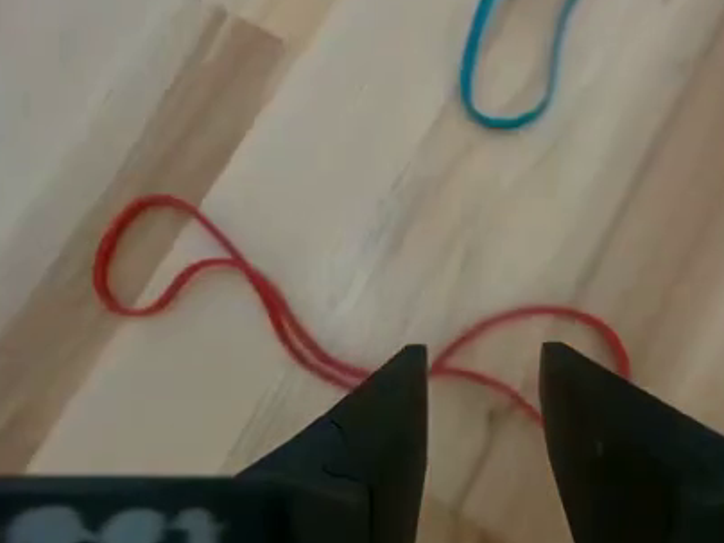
From the viewpoint of this photo, the point at [667, 517] is 58 millimeters away.
The point at [671, 273] sits 135 millimeters from the camera.
The point at [284, 352] lies at roughly 151 millimeters from the camera.
